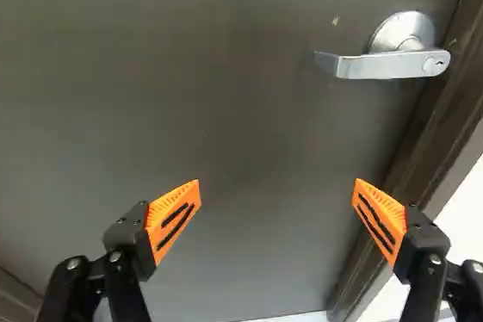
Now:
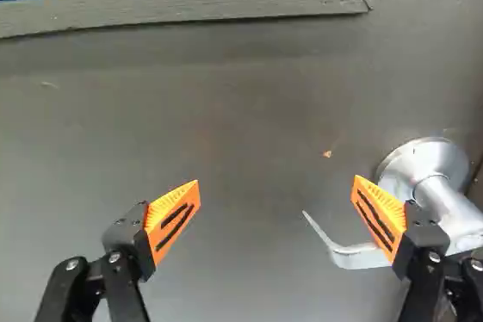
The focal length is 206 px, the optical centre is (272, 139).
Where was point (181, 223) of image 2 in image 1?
on the gripper
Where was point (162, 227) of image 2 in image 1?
on the gripper
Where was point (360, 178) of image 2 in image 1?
moved
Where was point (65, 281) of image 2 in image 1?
on the gripper
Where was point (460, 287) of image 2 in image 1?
on the gripper
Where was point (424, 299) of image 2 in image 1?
on the gripper
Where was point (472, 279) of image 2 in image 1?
on the gripper
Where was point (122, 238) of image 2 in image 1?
on the gripper
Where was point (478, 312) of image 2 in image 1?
on the gripper
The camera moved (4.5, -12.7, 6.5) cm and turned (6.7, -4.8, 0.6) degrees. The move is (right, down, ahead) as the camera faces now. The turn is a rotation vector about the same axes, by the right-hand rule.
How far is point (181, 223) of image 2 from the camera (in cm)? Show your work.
In image 1: it moves with the camera, so can't triangulate
Depth by eye ~ 15.7 cm
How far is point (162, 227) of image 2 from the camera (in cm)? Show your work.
In image 1: it moves with the camera, so can't triangulate
Depth by eye ~ 13.1 cm
